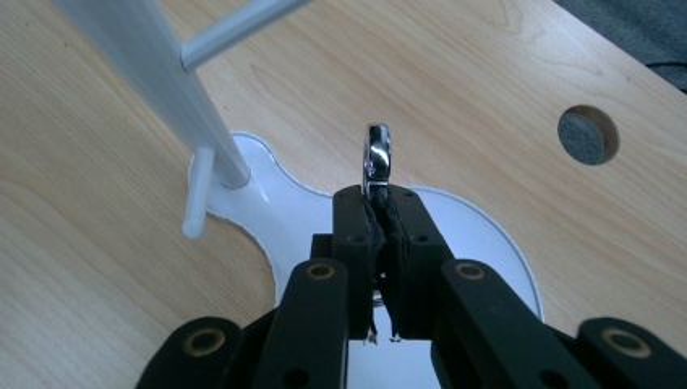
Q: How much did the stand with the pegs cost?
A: Can't tell from the photo.
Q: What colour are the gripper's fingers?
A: Black
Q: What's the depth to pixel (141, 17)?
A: 8.4 cm
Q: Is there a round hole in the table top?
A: Yes, there is.
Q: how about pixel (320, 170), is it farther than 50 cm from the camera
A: Nope
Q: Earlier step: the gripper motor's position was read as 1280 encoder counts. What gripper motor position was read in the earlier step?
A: The gripper motor's position was read as 1280 encoder counts.
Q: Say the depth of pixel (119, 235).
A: 22.6 cm
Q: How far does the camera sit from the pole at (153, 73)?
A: 10.0 cm
